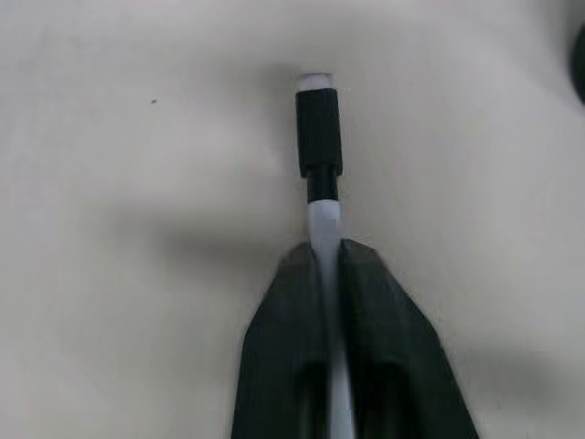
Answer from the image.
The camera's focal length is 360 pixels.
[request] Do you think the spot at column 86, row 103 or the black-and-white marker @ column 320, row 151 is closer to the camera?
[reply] The black-and-white marker @ column 320, row 151.
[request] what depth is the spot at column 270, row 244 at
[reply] 10.2 centimetres.
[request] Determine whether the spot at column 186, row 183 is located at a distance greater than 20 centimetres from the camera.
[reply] Nope.
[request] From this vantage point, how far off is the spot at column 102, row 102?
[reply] 12.0 centimetres.
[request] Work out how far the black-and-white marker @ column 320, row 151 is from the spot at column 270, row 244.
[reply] 2.9 centimetres.
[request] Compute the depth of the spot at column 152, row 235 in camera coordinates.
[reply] 10.7 centimetres.
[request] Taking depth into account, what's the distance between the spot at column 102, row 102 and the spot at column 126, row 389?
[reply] 9.1 centimetres.
